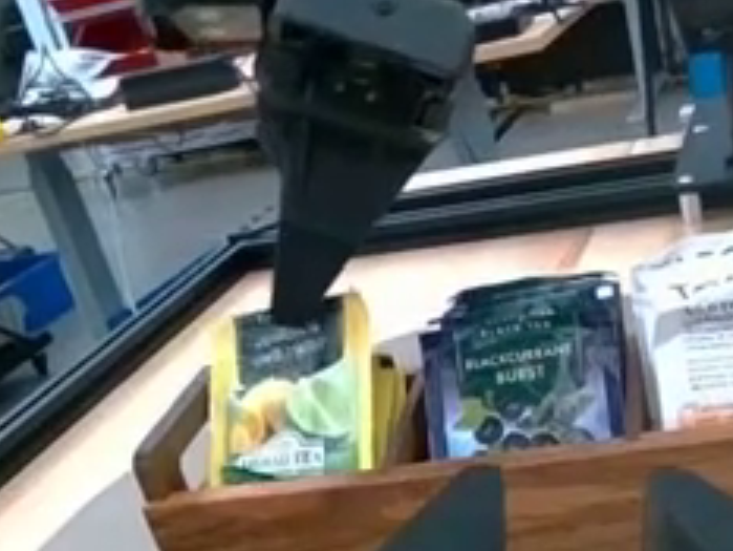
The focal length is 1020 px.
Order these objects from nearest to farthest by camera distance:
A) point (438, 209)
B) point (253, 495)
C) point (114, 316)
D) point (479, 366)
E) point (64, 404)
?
point (253, 495)
point (479, 366)
point (64, 404)
point (438, 209)
point (114, 316)

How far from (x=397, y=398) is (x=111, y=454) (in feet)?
0.676

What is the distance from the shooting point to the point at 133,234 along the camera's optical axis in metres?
3.825

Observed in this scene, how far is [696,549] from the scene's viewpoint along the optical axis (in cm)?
7.9

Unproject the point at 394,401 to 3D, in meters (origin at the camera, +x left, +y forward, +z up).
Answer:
(-0.010, 0.343, -0.043)

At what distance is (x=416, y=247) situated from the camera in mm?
666

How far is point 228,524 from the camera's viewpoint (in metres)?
0.326

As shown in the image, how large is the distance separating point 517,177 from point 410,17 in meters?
0.416

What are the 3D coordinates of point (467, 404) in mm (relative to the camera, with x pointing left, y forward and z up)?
(-34, 337, -43)

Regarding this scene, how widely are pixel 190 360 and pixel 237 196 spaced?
3.434 m

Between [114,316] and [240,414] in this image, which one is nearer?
[240,414]

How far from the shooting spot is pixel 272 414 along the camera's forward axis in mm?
346

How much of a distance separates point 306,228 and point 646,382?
0.409ft

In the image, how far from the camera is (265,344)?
1.192ft

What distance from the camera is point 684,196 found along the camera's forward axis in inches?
22.68

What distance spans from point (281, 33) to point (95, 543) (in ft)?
0.762

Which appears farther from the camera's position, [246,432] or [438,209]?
[438,209]

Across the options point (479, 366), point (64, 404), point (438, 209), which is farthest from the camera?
point (438, 209)

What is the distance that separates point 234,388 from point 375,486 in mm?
75

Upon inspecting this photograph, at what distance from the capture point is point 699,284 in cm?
30.3

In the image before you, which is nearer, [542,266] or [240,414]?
[240,414]

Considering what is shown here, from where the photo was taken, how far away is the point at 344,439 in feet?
1.083

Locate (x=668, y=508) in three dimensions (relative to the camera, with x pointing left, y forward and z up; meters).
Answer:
(-0.027, 0.089, -0.021)
